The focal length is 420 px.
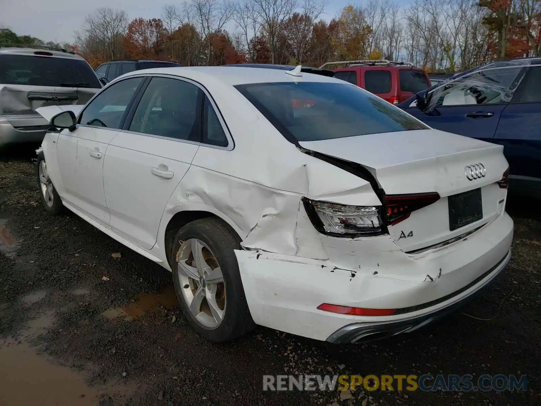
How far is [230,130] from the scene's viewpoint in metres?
2.36

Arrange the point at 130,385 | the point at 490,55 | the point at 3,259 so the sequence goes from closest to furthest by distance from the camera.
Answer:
the point at 130,385
the point at 3,259
the point at 490,55

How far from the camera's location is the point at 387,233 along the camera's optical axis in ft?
6.05

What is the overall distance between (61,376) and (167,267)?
0.88 m

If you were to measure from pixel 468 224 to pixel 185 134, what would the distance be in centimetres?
175

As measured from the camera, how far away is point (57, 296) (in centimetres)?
306

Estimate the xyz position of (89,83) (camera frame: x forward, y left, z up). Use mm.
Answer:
(7234, 3158, 2080)

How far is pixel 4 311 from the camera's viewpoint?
9.38ft

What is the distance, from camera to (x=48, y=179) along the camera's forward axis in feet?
15.0

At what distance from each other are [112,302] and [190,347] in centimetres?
84

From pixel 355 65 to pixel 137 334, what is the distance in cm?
953

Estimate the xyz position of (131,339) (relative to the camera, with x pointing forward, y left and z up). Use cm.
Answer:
(257, 86, -84)

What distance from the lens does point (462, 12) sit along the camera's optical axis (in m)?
31.7

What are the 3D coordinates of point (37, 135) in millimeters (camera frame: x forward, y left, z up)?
(6664, 3738, 1076)

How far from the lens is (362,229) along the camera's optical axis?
1.84 m

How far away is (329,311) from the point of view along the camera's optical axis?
1.87 metres

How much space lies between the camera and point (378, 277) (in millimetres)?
1839

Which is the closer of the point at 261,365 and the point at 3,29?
the point at 261,365

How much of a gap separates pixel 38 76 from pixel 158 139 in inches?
204

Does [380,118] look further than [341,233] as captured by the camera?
Yes

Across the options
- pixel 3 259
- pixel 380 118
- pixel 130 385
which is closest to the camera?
pixel 130 385

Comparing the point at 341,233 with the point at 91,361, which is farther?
the point at 91,361

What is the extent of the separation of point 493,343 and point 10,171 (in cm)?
706
